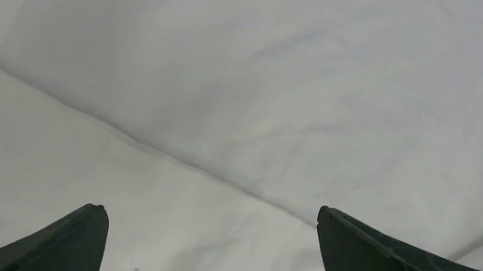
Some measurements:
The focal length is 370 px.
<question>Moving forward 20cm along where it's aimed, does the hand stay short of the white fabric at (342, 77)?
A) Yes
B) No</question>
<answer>B</answer>
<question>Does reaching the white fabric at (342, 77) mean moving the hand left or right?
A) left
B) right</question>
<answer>B</answer>
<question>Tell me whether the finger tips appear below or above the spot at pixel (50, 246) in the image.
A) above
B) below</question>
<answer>A</answer>
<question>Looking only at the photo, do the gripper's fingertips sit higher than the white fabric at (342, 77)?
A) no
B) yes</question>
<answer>A</answer>
